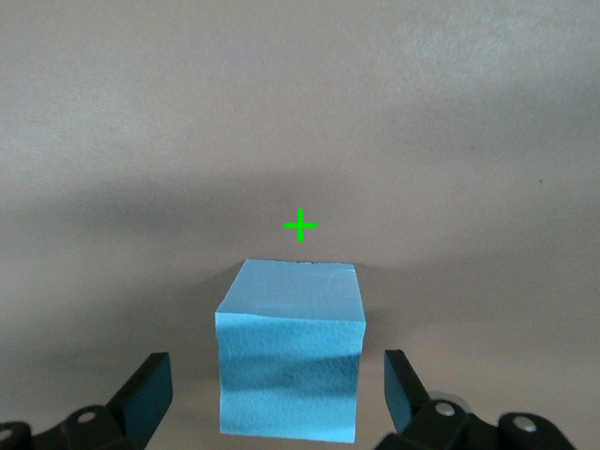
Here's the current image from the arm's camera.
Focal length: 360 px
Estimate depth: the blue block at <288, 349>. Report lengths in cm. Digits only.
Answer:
14.3
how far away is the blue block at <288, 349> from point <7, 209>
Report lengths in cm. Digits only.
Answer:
17.2
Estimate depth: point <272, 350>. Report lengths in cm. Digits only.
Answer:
14.3
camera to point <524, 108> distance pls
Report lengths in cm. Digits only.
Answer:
17.0
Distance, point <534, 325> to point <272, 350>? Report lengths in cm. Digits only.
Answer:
15.1
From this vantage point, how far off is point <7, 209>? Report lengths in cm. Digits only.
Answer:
19.4
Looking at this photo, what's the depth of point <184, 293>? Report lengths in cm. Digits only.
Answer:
20.4
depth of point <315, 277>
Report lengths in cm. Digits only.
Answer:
17.7
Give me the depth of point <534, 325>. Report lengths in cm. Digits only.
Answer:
19.9
